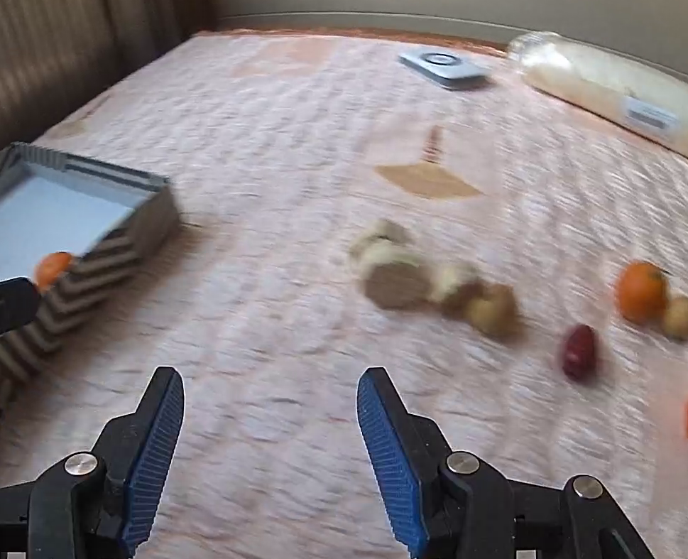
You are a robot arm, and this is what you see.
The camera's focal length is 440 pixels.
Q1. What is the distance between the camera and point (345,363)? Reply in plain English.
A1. Roughly 19.9 cm from the viewpoint.

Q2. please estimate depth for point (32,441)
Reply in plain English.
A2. Close to 16.1 cm.

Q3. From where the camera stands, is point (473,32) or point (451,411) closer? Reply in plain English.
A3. The closer one is point (451,411).

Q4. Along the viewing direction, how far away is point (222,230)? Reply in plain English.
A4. It's about 26.3 cm away.

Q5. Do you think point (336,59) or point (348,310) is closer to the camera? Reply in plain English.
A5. Point (348,310) is closer.

